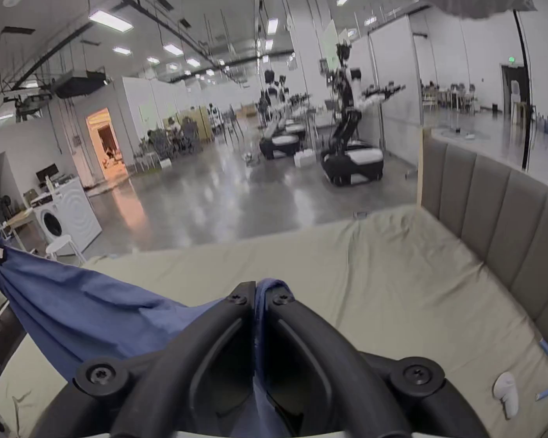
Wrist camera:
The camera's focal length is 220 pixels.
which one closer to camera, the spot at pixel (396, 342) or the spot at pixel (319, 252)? The spot at pixel (396, 342) is nearer the lens.
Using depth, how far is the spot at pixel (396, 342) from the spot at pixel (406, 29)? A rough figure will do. Looks like 2.7 meters.
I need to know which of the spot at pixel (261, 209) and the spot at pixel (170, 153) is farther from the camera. The farther one is the spot at pixel (170, 153).
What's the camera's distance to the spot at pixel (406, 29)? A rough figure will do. I'd estimate 1.5 meters.
